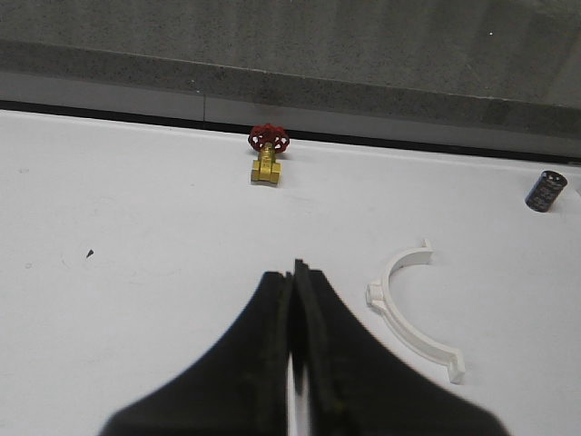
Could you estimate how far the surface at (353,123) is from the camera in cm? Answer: 61.4cm.
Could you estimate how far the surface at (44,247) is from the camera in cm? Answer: 42.4cm.
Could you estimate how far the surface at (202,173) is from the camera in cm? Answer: 54.1cm.
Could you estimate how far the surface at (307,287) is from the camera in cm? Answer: 11.0cm.
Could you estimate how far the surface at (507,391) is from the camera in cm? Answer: 37.9cm.
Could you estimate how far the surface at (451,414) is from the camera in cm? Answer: 6.1cm.
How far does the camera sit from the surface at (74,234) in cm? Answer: 44.0cm.
